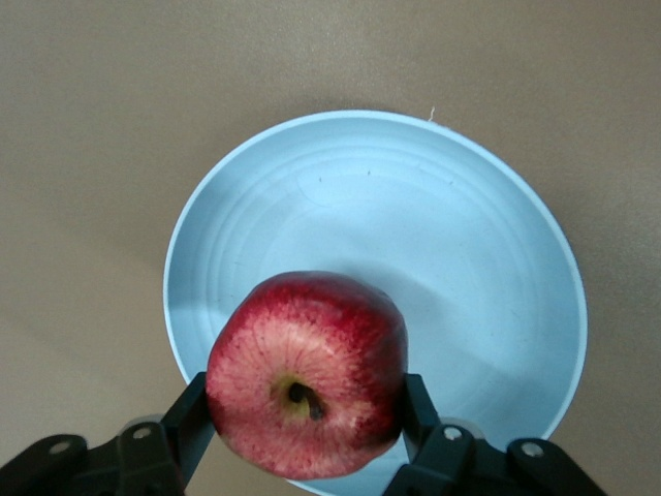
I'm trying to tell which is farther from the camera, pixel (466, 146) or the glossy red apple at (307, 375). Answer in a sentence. It's pixel (466, 146).
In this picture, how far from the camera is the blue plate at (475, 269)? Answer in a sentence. Its depth is about 7.3 in.
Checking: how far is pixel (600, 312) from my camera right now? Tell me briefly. Approximately 7.3 in.
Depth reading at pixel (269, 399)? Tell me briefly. Roughly 5.3 in from the viewpoint.
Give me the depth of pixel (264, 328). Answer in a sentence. It's roughly 5.2 in from the lens.
